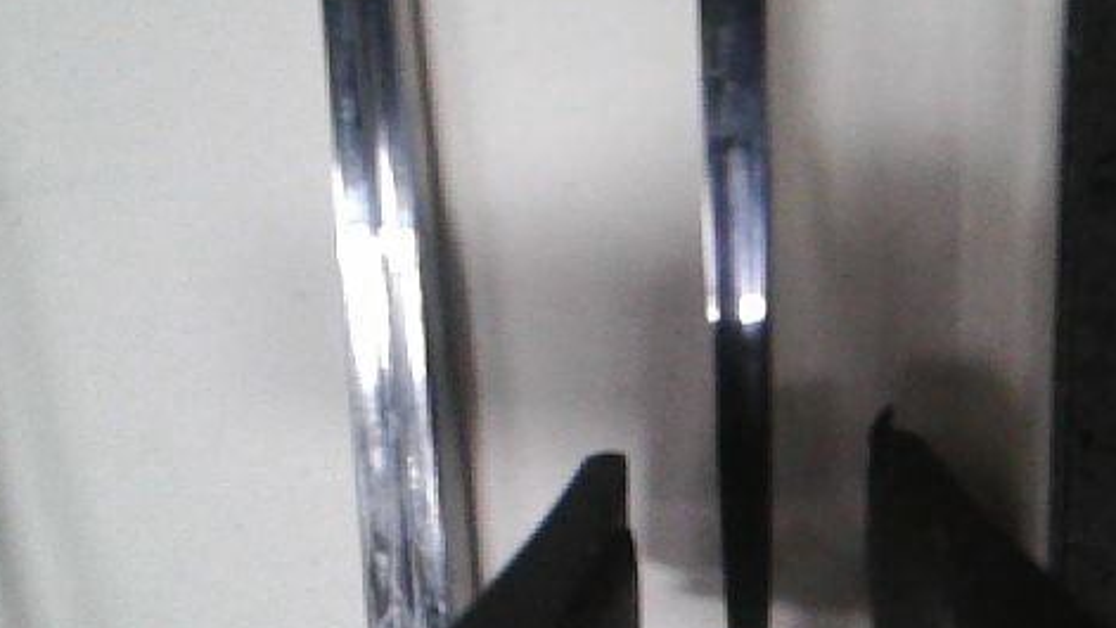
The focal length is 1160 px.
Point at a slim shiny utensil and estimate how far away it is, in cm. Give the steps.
Pixel: (413, 475)
Opposite edges: (333, 177), (432, 168)
Apparent span = sqrt((432 - 333)**2 + (177 - 168)**2) = 99 px
Physical span ~ 1.2 cm
Distance from the camera = focal length * physical span / apparent span = 1160 * 1.2 / 99 = 14.1 cm
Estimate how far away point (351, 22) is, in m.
0.124
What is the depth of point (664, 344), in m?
0.127
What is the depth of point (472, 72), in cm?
12.5
